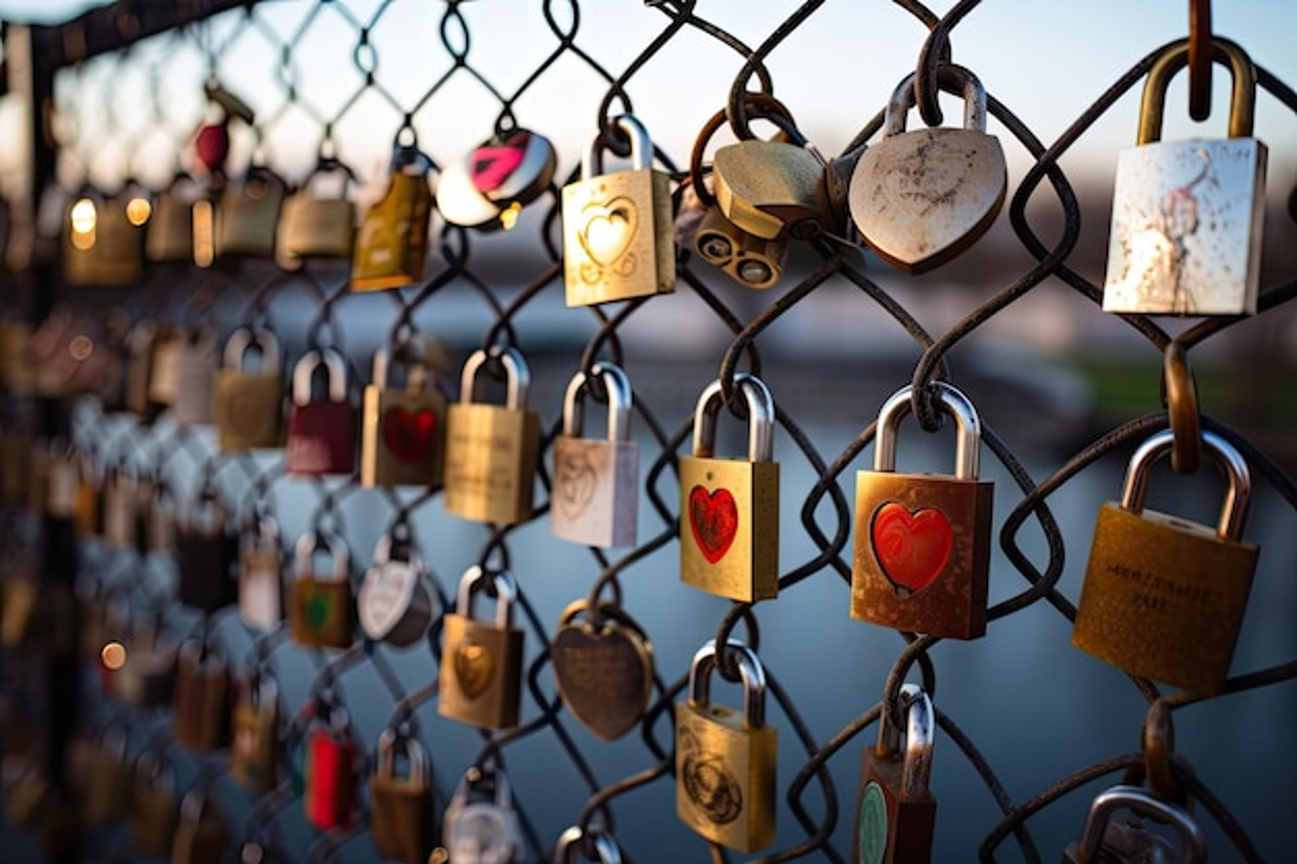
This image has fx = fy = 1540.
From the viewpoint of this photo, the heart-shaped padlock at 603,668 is fifty-four centimetres away.
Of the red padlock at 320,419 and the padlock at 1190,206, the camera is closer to the padlock.
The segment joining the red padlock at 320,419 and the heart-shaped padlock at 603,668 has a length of twenty centimetres.
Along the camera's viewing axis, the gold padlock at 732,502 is forty-seven centimetres out.
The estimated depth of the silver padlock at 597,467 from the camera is fifty-three centimetres.
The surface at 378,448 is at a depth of sixty-one centimetres.
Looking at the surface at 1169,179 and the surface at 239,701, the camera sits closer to the surface at 1169,179.
